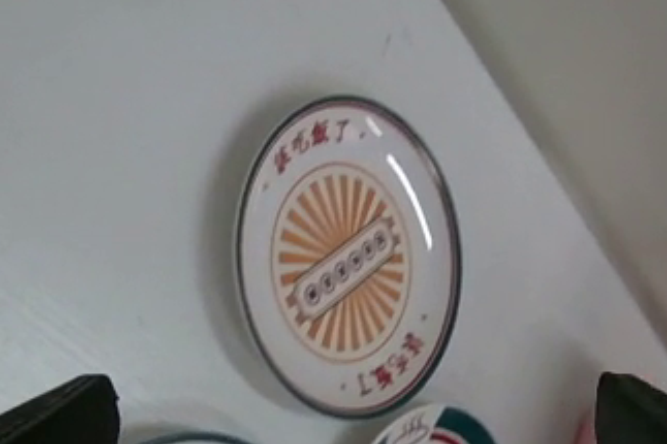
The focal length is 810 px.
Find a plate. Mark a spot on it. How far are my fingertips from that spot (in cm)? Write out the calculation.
Where the fingertips would meet: at (350, 390), depth ≈ 14.9 cm
Plate: at (350, 259), depth ≈ 45.8 cm
Ahead = object depth - fingertip depth = 45.8 - 14.9 = 30.9 cm
Right of the fingertips ≈ -1.2 cm
Down from the fingertips ≈ -4.1 cm
Straight-line distance = √(ahead² + right² + down²) = √(30.9² + (-1.2)² + (-4.1)²) = 31.2 cm
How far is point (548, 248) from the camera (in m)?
0.63
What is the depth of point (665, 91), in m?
0.54
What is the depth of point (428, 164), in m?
0.50
